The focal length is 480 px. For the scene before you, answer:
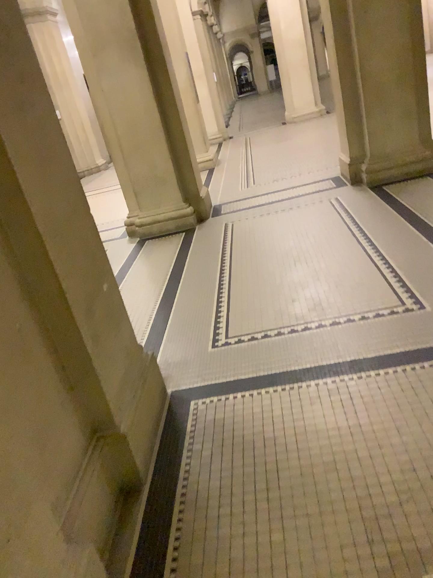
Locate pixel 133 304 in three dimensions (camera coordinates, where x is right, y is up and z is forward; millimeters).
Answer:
(-633, -170, 3672)

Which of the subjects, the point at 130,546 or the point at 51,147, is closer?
the point at 130,546

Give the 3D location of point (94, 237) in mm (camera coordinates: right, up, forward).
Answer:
(-526, 199, 2082)

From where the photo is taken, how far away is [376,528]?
1.51 m

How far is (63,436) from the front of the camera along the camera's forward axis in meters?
1.65

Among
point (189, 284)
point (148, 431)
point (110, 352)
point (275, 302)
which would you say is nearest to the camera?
point (110, 352)

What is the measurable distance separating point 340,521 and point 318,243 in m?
2.71

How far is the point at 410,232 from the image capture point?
147 inches

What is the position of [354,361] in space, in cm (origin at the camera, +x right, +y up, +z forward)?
(69, -39, 237)

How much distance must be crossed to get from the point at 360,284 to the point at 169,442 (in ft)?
5.44

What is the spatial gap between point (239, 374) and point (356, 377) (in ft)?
1.95

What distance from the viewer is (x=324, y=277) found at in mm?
3328

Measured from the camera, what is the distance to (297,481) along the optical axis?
175 cm

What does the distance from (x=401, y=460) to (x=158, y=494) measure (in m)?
0.93

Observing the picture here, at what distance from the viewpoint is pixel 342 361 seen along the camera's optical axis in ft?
7.86

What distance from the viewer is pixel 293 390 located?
2262 mm

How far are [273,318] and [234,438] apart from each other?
106cm

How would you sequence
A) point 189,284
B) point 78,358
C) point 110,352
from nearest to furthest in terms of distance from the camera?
point 78,358
point 110,352
point 189,284

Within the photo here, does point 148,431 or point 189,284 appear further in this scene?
point 189,284

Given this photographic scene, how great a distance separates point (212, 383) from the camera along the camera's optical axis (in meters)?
2.47

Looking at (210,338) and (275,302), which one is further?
(275,302)

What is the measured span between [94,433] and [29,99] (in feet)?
4.13

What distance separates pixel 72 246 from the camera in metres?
1.85
